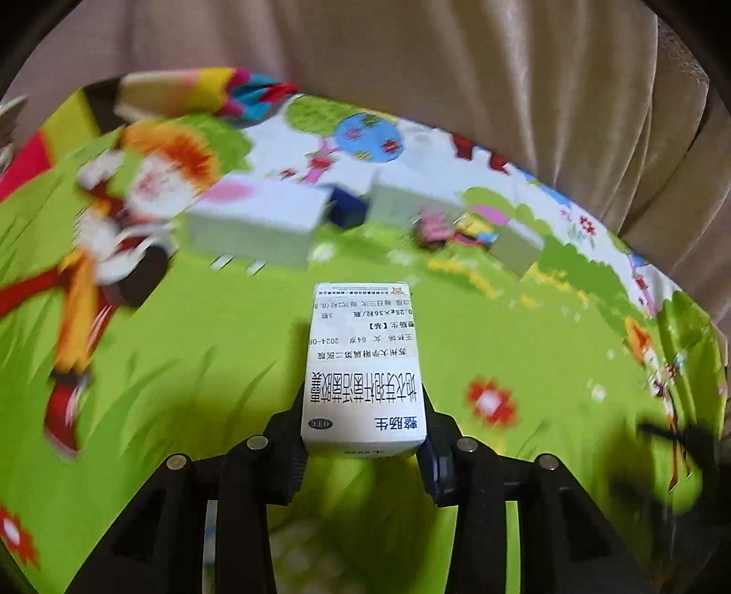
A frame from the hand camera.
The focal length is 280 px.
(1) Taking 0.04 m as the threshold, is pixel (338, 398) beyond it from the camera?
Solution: Yes.
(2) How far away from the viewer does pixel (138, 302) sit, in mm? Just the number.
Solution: 131
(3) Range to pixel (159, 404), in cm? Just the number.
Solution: 10.7
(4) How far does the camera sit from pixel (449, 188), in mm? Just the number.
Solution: 345
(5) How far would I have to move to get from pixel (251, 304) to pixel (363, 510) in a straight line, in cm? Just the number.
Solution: 12.5
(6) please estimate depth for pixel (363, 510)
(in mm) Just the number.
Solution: 99
